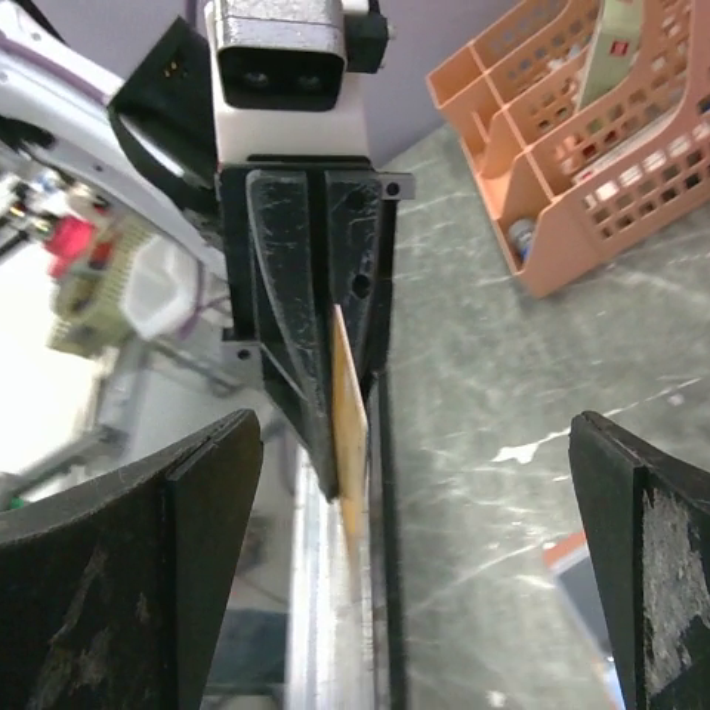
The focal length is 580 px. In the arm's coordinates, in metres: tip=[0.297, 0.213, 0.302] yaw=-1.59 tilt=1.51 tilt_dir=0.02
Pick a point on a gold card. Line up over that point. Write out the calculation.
Gold card: pixel (348, 414)
Where the gripper would land: (708, 610)
Error right in the image ≈ -0.043 m
Error up in the image ≈ 0.021 m
Image right, in the arm's axes = (cos(yaw), sin(yaw)) = (cos(-1.59), sin(-1.59)) = (-0.019, -1.000)
Image up, in the arm's axes = (-sin(yaw), cos(yaw)) = (1.000, -0.019)
Move = error right × image right + error up × image up = -0.043 × (-0.019, -1.000) + 0.021 × (1.000, -0.019) = (0.022, 0.043) m
New position = tip + move = (0.297, 0.213) + (0.022, 0.043) = (0.319, 0.256) m
Length of the move = √(0.022² + 0.043²) = 0.048 m
Lined up before the move (within 0.02 m)? 0.048 ≥ 0.02, so no
